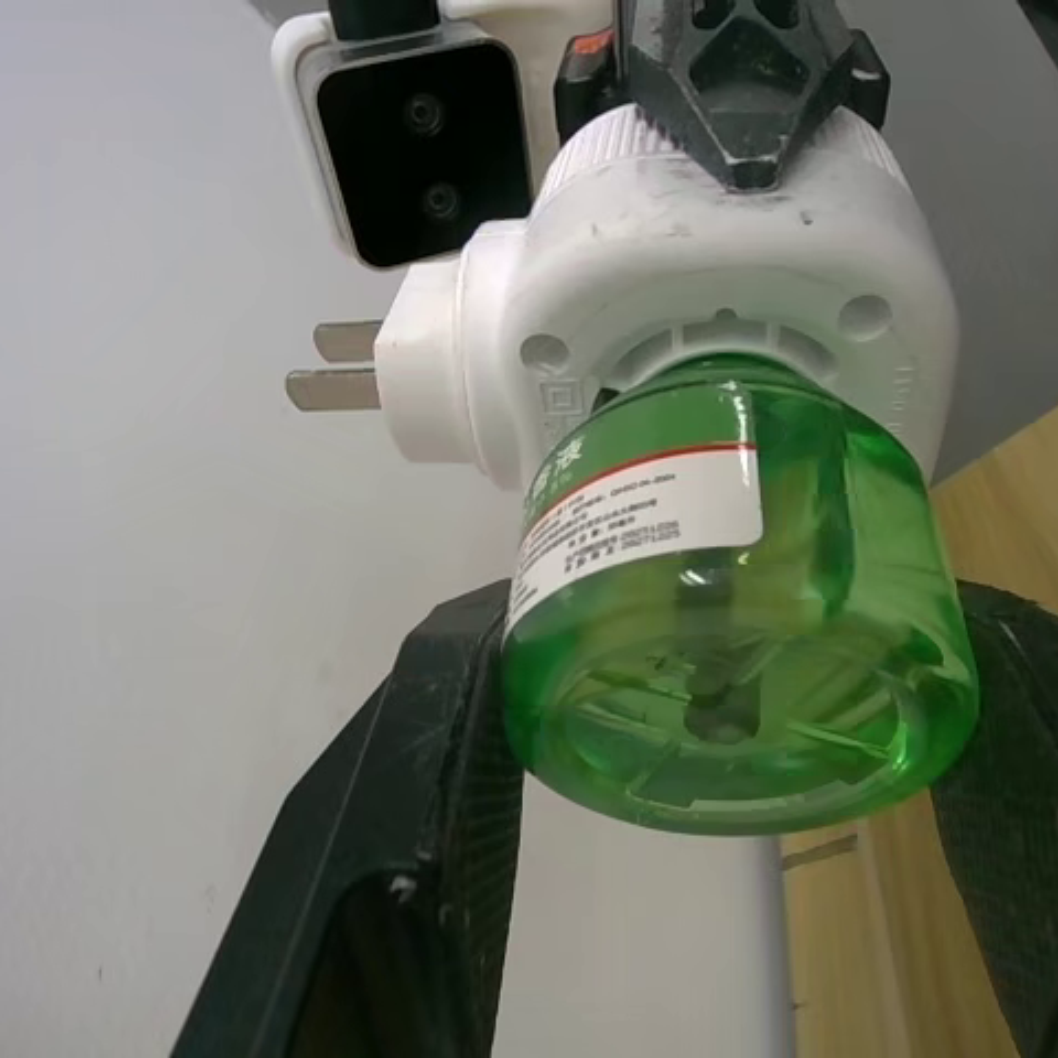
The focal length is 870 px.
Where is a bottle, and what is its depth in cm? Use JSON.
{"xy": [737, 644], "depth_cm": 6.8}
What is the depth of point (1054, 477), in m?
0.51
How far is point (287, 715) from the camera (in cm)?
30.1
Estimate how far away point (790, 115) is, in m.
0.09
